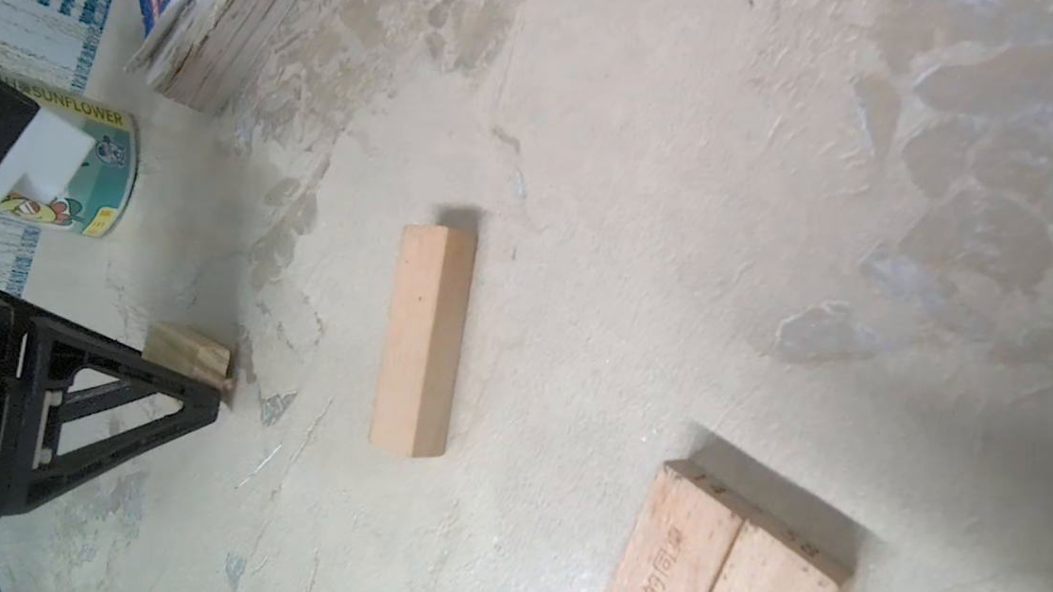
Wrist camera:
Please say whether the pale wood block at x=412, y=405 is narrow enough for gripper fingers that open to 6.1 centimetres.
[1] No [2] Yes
2
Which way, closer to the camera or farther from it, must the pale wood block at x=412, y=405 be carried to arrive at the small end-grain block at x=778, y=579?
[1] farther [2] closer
2
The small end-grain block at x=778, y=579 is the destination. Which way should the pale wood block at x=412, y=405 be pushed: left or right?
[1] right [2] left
1
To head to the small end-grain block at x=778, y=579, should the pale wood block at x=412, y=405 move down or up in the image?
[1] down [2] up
1
